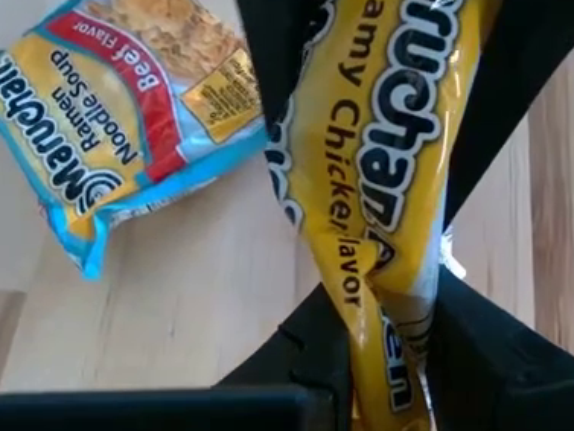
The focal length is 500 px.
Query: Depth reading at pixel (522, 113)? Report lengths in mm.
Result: 81 mm.
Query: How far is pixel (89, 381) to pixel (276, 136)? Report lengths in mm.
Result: 171 mm.
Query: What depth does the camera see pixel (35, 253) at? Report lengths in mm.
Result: 244 mm.
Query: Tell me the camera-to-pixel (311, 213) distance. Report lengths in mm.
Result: 88 mm.
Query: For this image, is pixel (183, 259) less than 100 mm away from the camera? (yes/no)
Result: No.
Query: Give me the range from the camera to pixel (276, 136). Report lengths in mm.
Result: 93 mm.
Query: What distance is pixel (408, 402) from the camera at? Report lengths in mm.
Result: 80 mm.
